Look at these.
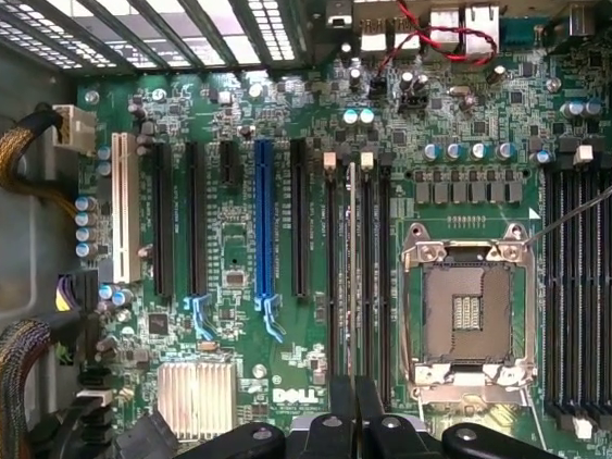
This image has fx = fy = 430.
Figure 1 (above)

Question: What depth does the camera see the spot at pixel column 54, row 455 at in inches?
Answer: Looks like 8.8 inches.

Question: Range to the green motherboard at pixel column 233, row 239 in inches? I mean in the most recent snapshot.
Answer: It's roughly 10.1 inches from the lens.

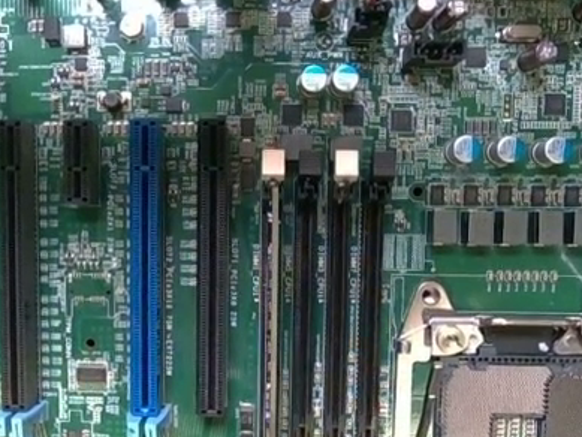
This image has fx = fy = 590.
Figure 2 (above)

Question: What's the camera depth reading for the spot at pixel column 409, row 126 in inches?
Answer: It's 7.4 inches away.

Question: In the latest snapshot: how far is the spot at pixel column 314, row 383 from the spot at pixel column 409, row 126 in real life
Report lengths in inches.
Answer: Close to 3.3 inches.

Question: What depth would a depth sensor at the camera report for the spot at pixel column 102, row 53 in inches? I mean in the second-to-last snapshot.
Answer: 9.1 inches or so.

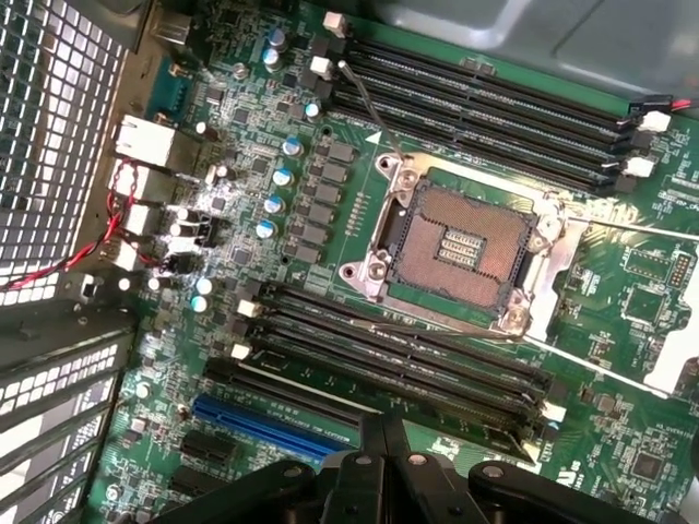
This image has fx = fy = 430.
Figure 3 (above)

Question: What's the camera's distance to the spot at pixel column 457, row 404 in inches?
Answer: Approximately 8.3 inches.

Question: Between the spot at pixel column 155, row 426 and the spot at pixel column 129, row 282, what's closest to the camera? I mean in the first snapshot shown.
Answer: Looks like the spot at pixel column 155, row 426.

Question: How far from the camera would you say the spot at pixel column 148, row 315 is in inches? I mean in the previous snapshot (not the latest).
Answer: It's 6.9 inches away.

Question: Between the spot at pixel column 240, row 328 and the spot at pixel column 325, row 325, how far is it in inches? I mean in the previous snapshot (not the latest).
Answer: They're about 1.1 inches apart.

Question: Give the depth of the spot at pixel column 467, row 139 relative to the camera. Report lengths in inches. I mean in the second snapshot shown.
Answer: Maybe 7.1 inches.

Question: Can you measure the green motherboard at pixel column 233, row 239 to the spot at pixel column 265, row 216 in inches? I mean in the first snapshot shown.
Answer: Around 1.0 inches, point to point.

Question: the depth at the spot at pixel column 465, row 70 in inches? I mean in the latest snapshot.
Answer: Roughly 7.9 inches from the viewpoint.

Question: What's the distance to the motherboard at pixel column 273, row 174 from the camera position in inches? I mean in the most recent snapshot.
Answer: I'd estimate 8.4 inches.

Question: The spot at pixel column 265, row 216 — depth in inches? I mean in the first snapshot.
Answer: 9.7 inches or so.

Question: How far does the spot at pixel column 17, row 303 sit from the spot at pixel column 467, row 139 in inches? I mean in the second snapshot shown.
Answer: Approximately 5.7 inches.

